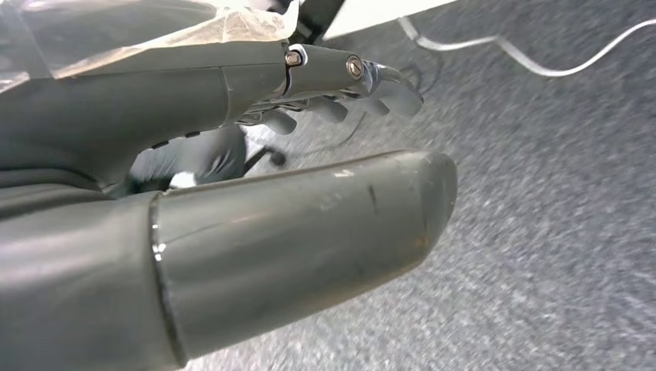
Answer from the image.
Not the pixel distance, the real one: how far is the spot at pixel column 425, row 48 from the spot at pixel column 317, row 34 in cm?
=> ~63.2cm
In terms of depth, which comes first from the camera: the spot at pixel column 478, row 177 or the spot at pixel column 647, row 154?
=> the spot at pixel column 647, row 154
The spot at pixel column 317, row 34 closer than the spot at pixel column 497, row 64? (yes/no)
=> no
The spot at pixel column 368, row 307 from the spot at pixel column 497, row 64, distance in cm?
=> ~62.4cm
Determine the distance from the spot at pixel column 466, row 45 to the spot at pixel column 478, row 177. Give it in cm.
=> ~37.8cm
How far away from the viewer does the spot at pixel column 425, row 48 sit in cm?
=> ~94.7cm
